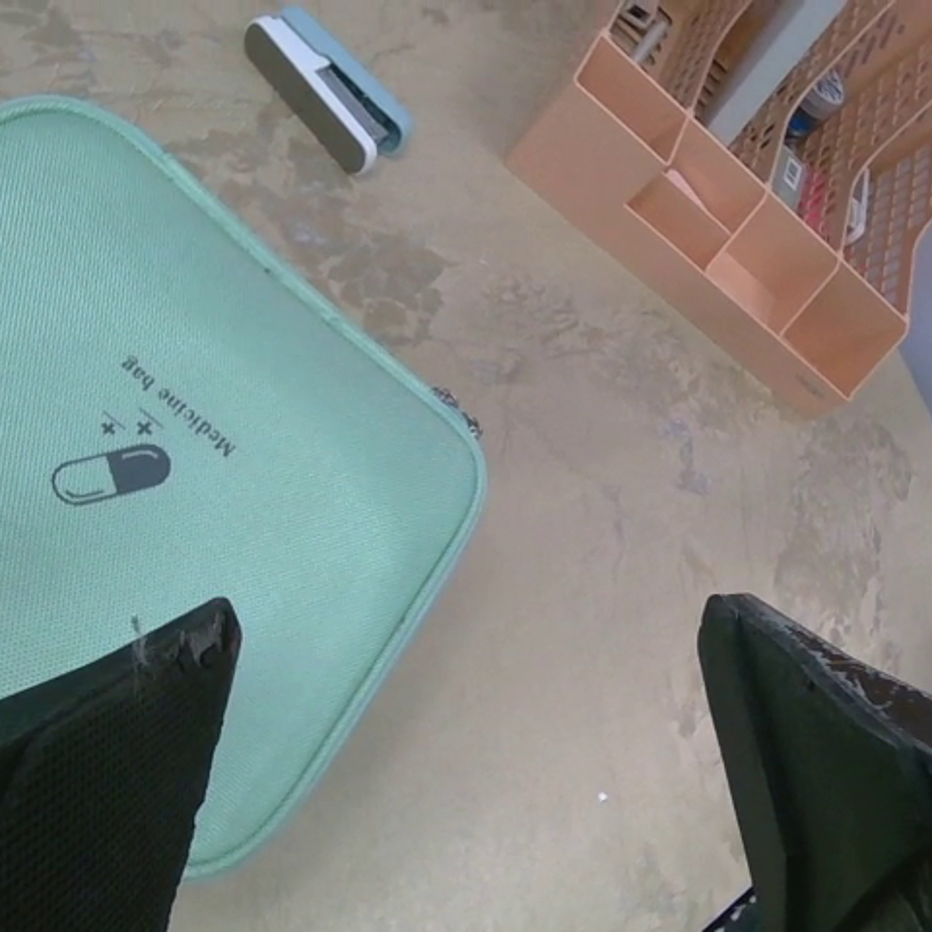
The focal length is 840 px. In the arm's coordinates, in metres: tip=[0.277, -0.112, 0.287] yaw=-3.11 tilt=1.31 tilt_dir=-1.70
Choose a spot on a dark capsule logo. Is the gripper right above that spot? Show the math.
Dark capsule logo: at (101, 476)
Going straight down, the gripper lands at: (230, 733)
Gap right in the picture ≈ -0.058 m
Gap up in the picture ≈ 0.084 m
Picture right, in the arm's axes = (cos(yaw), sin(yaw)) = (cos(-3.11), sin(-3.11)) = (-1.000, -0.032)
Picture up, in the arm's axes = (-sin(yaw), cos(yaw)) = (0.032, -1.000)
Move = gap right × picture right + gap up × picture up = -0.058 × (-1.000, -0.032) + 0.084 × (0.032, -1.000) = (0.061, -0.082) m
Goal = tip + move = (0.277, -0.112) + (0.061, -0.082) = (0.338, -0.194) m
Length of the move = √(0.061² + (-0.082)²) = 0.102 m
Lined up (within 0.02 m)? 0.102 ≥ 0.02, so no
